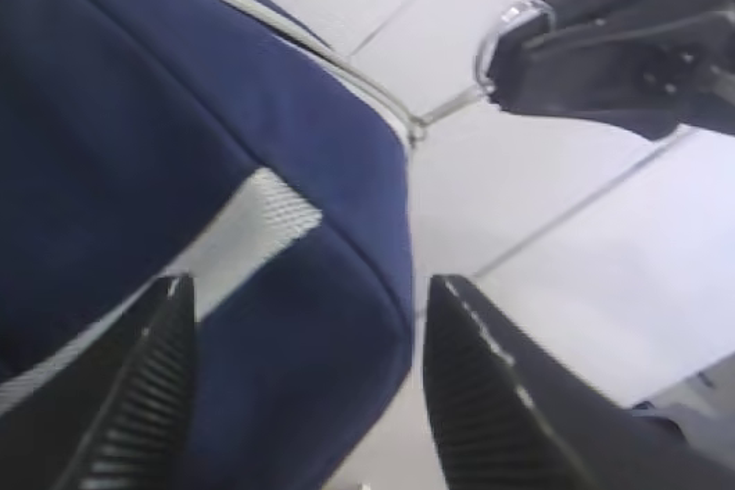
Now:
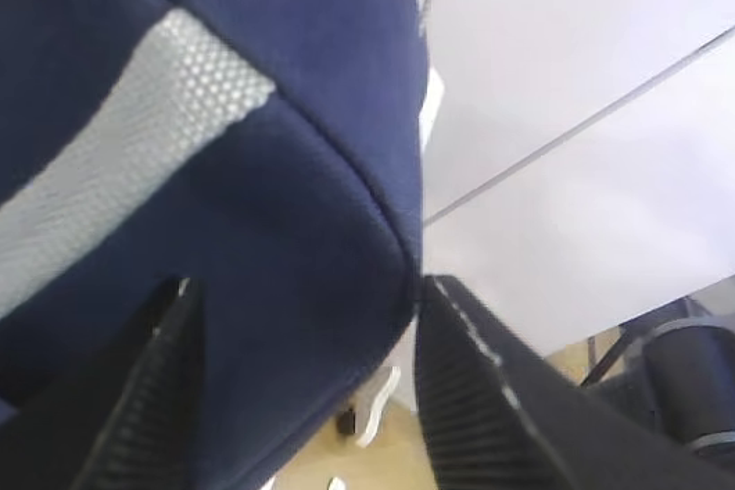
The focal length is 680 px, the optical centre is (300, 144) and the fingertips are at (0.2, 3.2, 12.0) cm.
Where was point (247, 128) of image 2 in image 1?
[304, 242]
